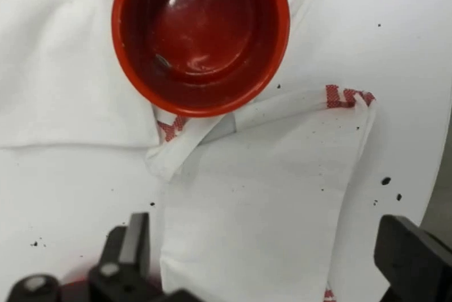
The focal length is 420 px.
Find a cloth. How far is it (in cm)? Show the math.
Pixel: (254, 194)
Opposite edges: (177, 175), (338, 218)
Span in pixels = sqrt((338 - 177)^2 + (218 - 175)^2) = 167 px
Actual span ≈ 13.7 cm
Distance from the camera = focal length * actual span / span in pixels = 420 * 13.7 / 167 = 34.5 cm
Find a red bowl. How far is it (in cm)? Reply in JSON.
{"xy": [201, 25], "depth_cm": 29.6}
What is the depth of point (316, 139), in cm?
31.2
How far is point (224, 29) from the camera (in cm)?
29.5
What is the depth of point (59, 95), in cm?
32.8
